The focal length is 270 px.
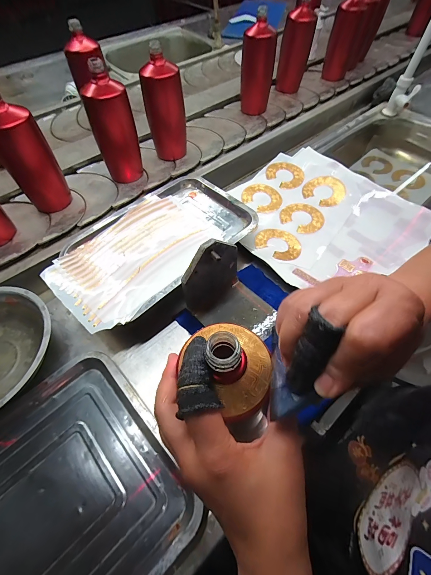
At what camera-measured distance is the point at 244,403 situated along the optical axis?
0.655 feet

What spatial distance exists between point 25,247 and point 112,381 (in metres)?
0.313

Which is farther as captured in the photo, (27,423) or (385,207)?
(385,207)

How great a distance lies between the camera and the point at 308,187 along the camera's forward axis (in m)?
0.589

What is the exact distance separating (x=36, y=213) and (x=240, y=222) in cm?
41.6

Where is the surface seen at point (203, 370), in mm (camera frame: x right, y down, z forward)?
(-8, 58, 190)

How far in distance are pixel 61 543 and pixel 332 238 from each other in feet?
1.881

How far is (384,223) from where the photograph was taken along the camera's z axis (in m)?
0.519

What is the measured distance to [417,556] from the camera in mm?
168

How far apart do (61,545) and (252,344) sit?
30.4 centimetres

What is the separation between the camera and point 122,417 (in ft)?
1.165

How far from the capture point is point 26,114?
0.443 m

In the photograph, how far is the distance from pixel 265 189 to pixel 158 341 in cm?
39.6

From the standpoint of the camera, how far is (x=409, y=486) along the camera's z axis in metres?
0.216

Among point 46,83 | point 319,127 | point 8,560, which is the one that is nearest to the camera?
point 8,560

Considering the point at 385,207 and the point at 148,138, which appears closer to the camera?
the point at 385,207

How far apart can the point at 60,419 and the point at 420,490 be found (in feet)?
1.254

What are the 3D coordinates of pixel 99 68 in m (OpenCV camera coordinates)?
(-0.199, -0.376, 0.461)

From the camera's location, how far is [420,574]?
0.542 feet

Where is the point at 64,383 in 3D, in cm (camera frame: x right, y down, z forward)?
(-20.9, 13.3, 37.4)

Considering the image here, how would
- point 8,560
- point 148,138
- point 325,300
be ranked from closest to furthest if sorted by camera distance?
point 325,300, point 8,560, point 148,138

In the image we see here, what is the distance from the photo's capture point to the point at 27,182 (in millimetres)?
504

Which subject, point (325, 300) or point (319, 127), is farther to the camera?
point (319, 127)
